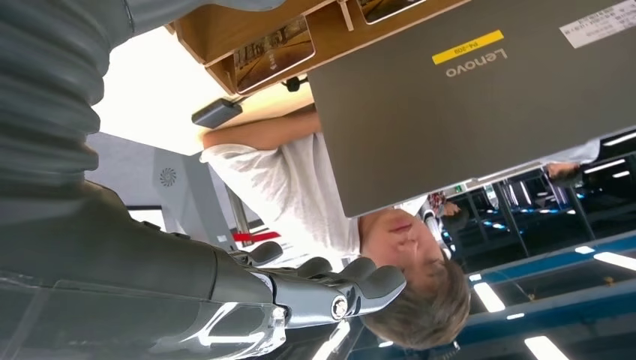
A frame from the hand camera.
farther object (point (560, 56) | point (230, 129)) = point (230, 129)
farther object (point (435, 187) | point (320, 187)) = point (320, 187)
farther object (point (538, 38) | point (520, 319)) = point (520, 319)
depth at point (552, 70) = 0.315 meters
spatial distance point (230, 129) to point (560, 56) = 0.506 meters
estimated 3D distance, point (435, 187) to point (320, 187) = 0.356 meters
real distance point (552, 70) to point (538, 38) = 0.039 meters
